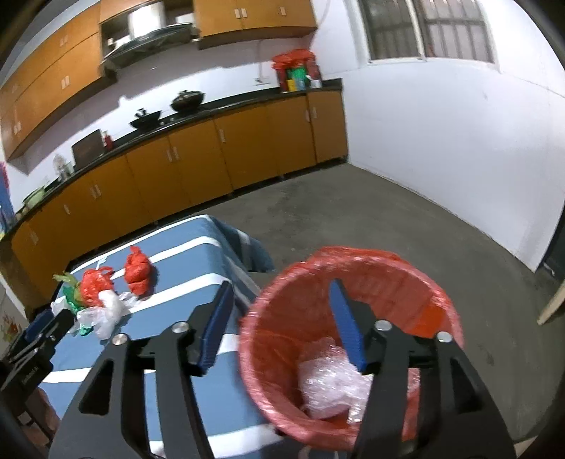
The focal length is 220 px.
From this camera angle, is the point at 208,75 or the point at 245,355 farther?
the point at 208,75

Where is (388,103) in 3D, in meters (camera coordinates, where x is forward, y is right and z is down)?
(1.264, 0.775, -0.920)

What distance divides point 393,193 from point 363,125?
668 millimetres

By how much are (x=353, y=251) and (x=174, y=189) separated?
162.4 centimetres

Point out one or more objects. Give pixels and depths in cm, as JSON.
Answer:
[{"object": "striped cloth", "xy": [198, 261], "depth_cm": 39.2}, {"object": "bin", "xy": [353, 261], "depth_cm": 32.1}]

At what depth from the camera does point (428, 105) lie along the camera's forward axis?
0.96 meters

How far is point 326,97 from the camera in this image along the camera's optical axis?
5.405 ft

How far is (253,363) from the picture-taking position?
0.21 metres

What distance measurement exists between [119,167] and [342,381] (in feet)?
6.09

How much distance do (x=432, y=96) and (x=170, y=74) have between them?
218.8cm

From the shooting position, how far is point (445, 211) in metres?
1.15

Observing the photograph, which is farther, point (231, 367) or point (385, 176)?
point (385, 176)

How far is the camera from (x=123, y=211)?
1.47 metres

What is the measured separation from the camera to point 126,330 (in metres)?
0.27

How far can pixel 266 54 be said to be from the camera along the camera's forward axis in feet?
5.64

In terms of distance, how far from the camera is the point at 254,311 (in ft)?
0.90

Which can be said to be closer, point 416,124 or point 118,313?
point 118,313

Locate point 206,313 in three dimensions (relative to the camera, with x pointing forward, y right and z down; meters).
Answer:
(0.084, -0.032, 0.036)
